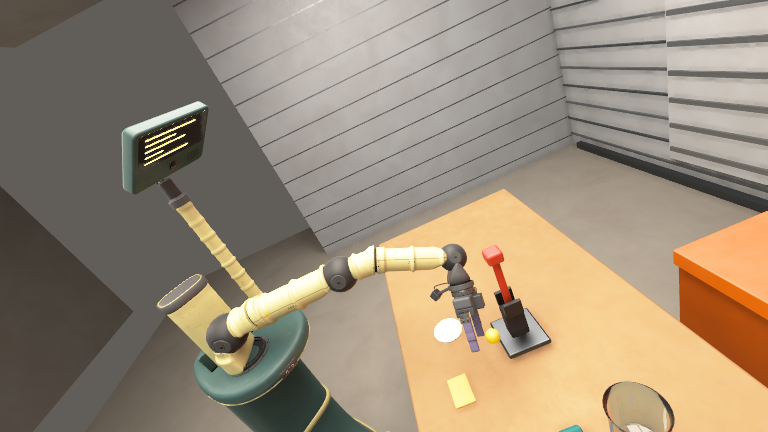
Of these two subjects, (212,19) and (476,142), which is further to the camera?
(476,142)

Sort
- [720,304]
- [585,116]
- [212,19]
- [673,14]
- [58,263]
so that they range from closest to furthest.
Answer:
[720,304] < [673,14] < [212,19] < [585,116] < [58,263]

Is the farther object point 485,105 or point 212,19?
point 485,105

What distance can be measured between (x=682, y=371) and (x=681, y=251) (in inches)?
16.77

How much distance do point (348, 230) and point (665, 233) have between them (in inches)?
105.14

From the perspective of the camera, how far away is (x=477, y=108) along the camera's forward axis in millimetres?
3237

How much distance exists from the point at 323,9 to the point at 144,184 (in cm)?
251.4

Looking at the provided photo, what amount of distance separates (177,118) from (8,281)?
4.504 meters

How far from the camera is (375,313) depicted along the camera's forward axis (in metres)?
2.571

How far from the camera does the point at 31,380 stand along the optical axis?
333.8cm

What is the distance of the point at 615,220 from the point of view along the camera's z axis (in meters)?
2.344

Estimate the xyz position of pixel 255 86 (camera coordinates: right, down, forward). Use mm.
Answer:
(-1143, -1152, 2919)

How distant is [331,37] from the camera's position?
9.289 ft

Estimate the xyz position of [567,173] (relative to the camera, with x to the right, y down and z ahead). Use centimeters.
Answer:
(173.0, -40.1, 309.2)

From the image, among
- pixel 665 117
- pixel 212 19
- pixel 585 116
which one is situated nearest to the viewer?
pixel 665 117

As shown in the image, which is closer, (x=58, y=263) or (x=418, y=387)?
(x=418, y=387)

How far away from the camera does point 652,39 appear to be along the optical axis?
7.062ft

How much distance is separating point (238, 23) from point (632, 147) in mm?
3430

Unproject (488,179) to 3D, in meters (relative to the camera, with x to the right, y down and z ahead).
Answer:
(1.138, -0.398, 3.572)

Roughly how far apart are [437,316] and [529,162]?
287.8 centimetres

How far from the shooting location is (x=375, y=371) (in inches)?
83.14

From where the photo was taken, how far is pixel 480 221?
1595 mm

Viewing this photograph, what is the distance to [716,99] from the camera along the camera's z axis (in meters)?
1.903
